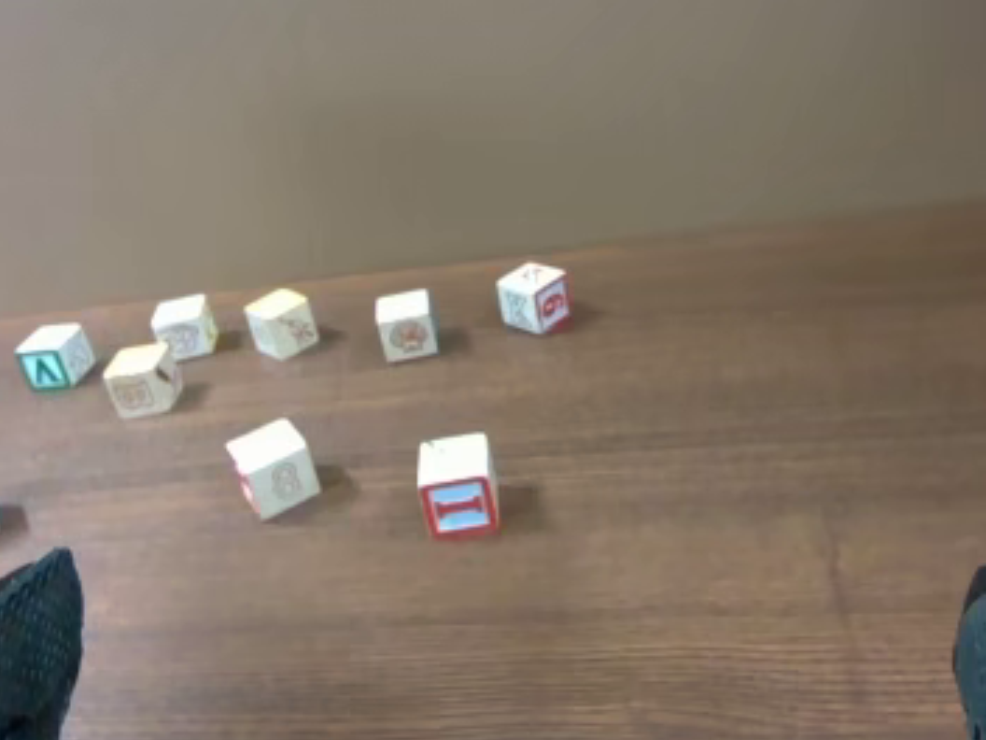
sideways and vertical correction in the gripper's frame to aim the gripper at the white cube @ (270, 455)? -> 11.5 cm left, 17.3 cm down
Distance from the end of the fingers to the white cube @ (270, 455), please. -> 33.8 cm
